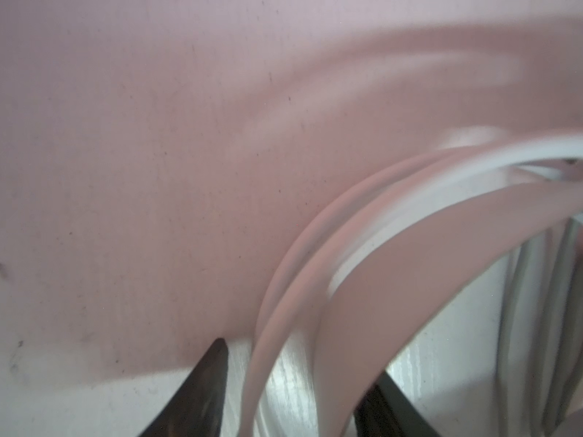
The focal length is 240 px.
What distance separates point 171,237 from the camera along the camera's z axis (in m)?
0.090

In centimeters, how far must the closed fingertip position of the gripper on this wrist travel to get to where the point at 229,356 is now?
2.4

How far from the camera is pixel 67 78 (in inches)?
3.04

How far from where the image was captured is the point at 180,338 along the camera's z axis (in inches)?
3.76

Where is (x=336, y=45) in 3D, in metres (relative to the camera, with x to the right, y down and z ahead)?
(0.017, -0.060, 0.089)

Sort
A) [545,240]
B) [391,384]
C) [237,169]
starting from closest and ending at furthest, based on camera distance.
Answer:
[391,384] → [237,169] → [545,240]

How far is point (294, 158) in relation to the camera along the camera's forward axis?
0.305 ft

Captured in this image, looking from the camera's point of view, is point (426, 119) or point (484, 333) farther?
point (484, 333)

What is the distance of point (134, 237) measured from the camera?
8.8cm

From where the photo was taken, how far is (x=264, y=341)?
10.0 centimetres

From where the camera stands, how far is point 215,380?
82mm

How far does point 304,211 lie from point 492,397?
0.135 meters

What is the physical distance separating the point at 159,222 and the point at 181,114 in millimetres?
37

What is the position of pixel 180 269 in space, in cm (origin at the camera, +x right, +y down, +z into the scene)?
(-4.2, 1.8, 9.2)

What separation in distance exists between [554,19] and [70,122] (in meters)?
0.192

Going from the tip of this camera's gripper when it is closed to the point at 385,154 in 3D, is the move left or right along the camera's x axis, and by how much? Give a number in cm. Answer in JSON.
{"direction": "right", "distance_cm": 4.0}

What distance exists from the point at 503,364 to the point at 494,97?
4.75 inches

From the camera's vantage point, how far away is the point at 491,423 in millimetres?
131

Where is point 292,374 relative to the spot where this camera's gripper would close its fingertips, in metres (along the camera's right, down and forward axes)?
(0.003, 0.013, 0.011)

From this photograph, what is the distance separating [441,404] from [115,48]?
19.6 centimetres

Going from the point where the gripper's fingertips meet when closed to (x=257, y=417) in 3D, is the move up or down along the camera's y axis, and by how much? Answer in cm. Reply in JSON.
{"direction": "down", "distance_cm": 2.9}

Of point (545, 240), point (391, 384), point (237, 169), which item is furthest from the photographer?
point (545, 240)

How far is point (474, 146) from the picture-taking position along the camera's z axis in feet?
0.339

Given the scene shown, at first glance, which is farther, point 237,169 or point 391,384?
point 237,169

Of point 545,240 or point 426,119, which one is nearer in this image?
point 426,119

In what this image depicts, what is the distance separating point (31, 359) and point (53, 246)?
4.0 centimetres

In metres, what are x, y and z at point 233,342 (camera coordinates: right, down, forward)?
(-0.024, 0.047, 0.100)
